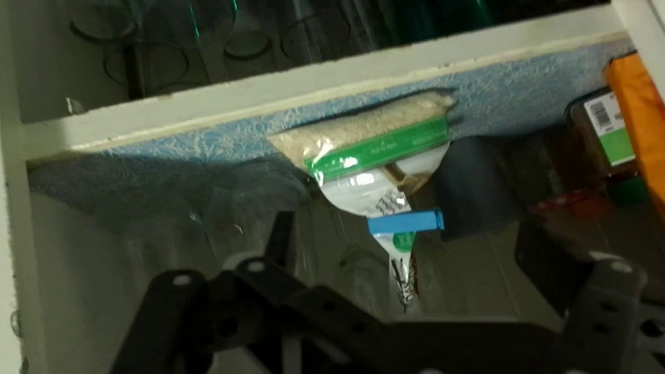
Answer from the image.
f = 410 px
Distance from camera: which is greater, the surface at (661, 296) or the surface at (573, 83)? The surface at (573, 83)
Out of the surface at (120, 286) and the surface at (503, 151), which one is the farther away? The surface at (503, 151)
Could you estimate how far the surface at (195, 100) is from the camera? Approximately 0.252 metres
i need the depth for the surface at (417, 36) Approximately 0.562 metres
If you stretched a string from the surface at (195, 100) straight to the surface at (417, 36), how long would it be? Approximately 0.399 metres
